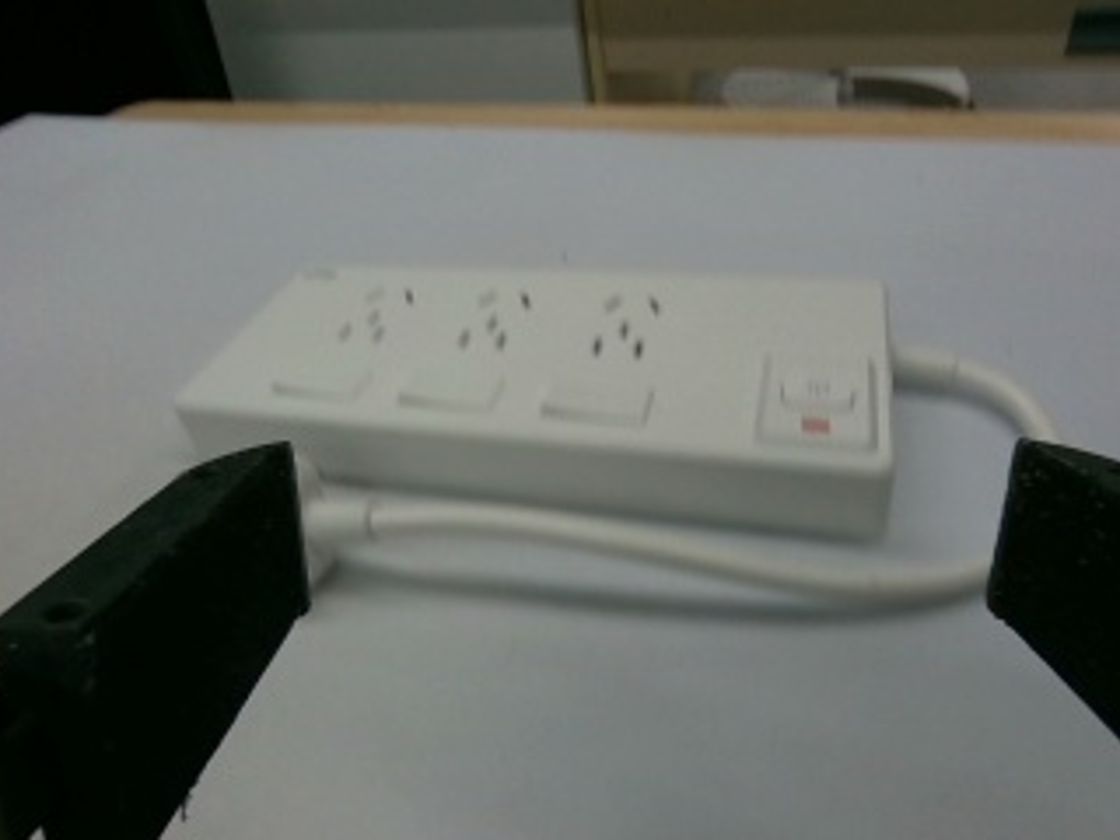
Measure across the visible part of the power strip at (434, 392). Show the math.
True span ~ 20.9 cm
Edges: (191, 384), (887, 409)
Span in the image = sqrt((887 - 191)**2 + (409 - 384)**2) = 696 px
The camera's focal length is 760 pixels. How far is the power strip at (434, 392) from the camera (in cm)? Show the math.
Distance = focal length * true span / span in the image = 760 * 20.9 / 696 = 22.8 cm
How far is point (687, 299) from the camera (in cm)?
24.4
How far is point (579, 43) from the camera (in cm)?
141.6
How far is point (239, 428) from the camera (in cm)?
23.4
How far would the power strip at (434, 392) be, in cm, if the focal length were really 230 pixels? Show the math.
Distance = focal length * true span / span in the image = 230 * 20.9 / 696 = 6.9 cm
